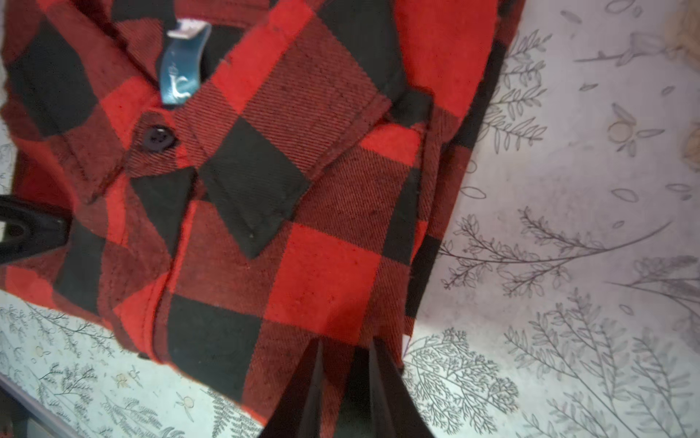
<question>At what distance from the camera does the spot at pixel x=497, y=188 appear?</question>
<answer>11.0 cm</answer>
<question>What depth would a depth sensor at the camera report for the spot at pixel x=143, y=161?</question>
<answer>10.3 cm</answer>
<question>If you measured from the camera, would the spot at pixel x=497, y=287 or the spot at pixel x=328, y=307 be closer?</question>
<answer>The spot at pixel x=328, y=307</answer>
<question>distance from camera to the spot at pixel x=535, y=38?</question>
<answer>10.1 cm</answer>
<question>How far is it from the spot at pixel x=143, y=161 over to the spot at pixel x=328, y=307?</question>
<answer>9.6 cm</answer>
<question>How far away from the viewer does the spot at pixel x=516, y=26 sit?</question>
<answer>10.1 cm</answer>
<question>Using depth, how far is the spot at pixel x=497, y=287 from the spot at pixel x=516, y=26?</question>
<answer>10.5 cm</answer>
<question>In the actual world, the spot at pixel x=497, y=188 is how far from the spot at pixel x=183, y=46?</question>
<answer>14.8 cm</answer>
